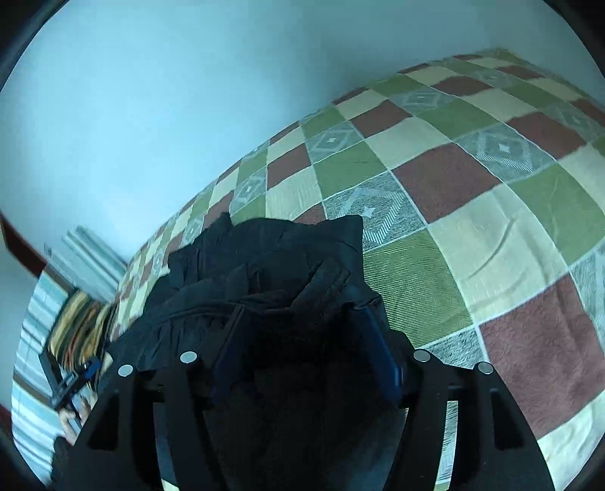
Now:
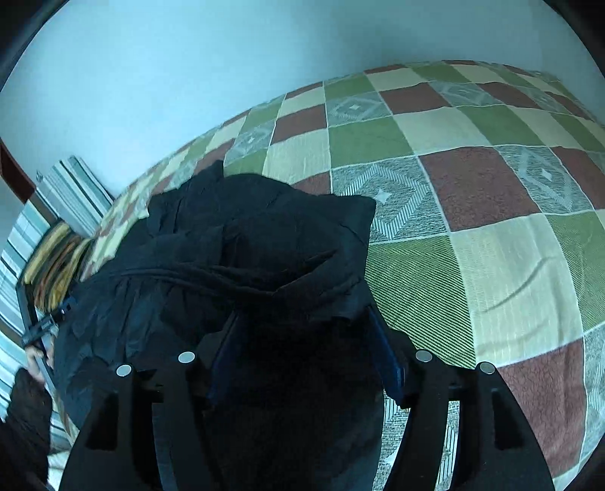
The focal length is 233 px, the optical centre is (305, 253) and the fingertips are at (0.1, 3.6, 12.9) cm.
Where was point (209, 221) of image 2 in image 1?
[230, 264]
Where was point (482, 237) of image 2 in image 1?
[455, 220]
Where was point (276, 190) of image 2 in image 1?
[281, 227]
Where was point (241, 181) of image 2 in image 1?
[249, 226]
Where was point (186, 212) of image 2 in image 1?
[206, 262]
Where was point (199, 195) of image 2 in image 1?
[214, 245]
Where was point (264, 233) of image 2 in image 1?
[280, 263]
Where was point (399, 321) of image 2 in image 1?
[399, 304]
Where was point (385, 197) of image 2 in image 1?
[370, 212]
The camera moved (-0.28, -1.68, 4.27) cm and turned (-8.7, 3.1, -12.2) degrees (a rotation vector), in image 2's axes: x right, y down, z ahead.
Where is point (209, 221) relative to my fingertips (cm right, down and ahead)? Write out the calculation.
Same point in image 1: (230, 264)
Lens distortion: too large to triangulate
Estimated depth ≈ 26.6 cm
Right of the camera ≈ -11.8 cm
Down from the camera ≈ -3.9 cm
From the fingertips = (right, down, depth) - fingertips = (-11.8, -3.9, 26.6) - (0.1, 3.6, 12.9) = (-11.9, -7.5, 13.7) cm
Is that point where the fingertips would close? no
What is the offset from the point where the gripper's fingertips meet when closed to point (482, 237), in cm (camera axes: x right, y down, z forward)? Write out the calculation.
Same point in image 1: (455, 220)
Lens distortion: too large to triangulate
Estimated depth ≈ 14.2 cm
Right of the camera ≈ 13.7 cm
Down from the camera ≈ -1.2 cm
From the fingertips = (right, down, depth) - fingertips = (13.7, -1.2, 14.2) - (0.1, 3.6, 12.9) = (13.6, -4.8, 1.3) cm
Is that point where the fingertips would close? no
